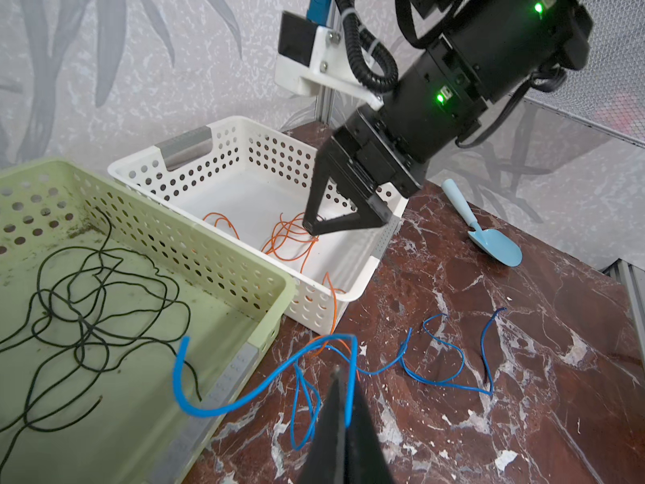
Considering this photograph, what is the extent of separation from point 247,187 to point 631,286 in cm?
68.6

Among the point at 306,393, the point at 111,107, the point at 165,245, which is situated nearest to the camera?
the point at 306,393

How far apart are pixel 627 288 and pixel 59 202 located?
83.2 cm

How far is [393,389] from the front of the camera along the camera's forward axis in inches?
10.61

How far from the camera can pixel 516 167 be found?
52.4 centimetres

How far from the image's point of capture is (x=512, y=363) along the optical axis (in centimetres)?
30.5

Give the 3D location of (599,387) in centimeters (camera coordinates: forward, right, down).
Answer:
(29.7, 33.5, 16.4)

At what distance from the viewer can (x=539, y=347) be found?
32.5cm

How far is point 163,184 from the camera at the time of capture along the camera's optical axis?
0.37m

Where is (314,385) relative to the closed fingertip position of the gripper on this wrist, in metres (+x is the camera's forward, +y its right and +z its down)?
(0.168, -0.015, 0.079)

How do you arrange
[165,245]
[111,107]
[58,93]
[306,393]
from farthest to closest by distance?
1. [111,107]
2. [58,93]
3. [165,245]
4. [306,393]

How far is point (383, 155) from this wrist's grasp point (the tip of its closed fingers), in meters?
0.14

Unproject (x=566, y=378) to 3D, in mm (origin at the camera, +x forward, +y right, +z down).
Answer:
(300, 294, 154)

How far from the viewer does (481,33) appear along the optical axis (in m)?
0.15

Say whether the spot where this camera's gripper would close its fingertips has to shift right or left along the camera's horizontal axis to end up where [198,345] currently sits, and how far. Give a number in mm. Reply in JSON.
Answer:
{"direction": "left", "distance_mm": 127}

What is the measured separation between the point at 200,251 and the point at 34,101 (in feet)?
0.88

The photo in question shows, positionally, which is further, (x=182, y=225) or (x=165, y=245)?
(x=165, y=245)

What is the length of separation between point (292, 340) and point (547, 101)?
0.47 metres

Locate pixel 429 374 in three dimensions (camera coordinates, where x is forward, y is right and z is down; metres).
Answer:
(0.284, 0.117, 0.134)

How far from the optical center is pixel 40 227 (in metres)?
0.31

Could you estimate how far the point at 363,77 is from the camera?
15.6 centimetres

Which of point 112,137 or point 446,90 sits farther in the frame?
point 112,137

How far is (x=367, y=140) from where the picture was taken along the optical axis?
178 mm

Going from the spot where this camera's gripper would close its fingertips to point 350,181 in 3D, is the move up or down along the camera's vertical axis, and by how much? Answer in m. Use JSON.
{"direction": "up", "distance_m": 0.089}

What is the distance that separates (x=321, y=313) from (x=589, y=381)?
33.9 cm

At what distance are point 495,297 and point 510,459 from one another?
0.625ft

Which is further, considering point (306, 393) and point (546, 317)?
point (546, 317)
